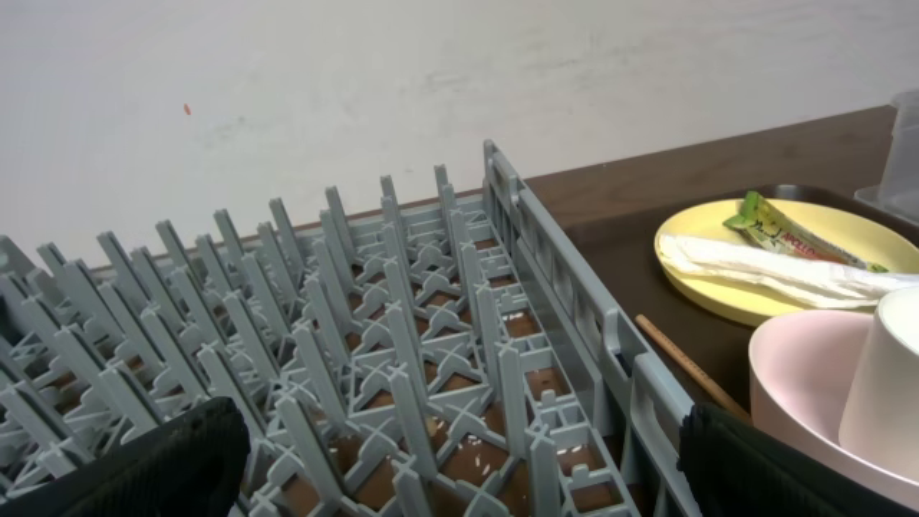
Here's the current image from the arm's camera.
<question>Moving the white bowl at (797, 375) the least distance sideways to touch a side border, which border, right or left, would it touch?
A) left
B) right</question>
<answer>B</answer>
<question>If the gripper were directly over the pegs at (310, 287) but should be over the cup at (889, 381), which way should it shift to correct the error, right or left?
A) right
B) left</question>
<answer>A</answer>
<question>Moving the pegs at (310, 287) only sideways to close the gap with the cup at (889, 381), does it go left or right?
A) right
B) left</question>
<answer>A</answer>
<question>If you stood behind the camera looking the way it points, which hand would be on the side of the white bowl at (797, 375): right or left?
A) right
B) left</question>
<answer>A</answer>
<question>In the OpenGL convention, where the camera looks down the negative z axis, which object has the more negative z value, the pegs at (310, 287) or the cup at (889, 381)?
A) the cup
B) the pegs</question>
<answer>B</answer>
